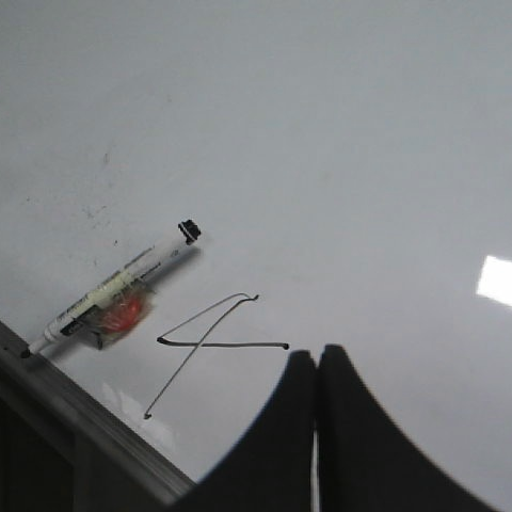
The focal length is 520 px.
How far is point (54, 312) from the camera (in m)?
0.375
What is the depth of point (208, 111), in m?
0.434
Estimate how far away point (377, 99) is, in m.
0.392
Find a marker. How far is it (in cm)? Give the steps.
Position in the image: (169, 250)
Edge pixels: (23, 358), (198, 226)
Apparent size = sqrt((198 - 23)^2 + (358 - 226)^2) = 219 px
Real size ≈ 14.1 cm
Distance = focal length * real size / apparent size = 520 * 14.1 / 219 = 33.5 cm
